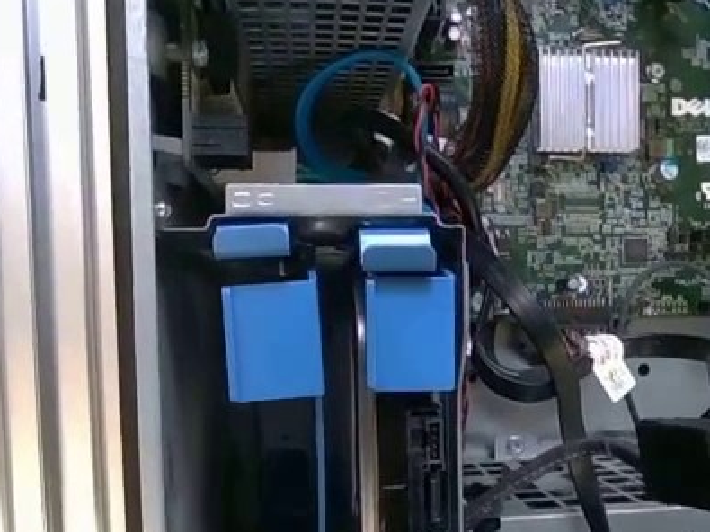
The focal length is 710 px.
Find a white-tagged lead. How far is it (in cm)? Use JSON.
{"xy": [608, 371], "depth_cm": 21.6}
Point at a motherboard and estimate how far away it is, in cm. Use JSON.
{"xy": [664, 184], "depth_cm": 31.0}
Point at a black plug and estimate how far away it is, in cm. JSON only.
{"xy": [682, 452], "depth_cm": 11.4}
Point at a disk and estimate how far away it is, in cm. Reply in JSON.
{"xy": [412, 452], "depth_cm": 16.9}
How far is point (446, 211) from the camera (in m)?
0.224
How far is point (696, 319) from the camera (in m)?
0.324
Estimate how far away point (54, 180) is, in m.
0.305
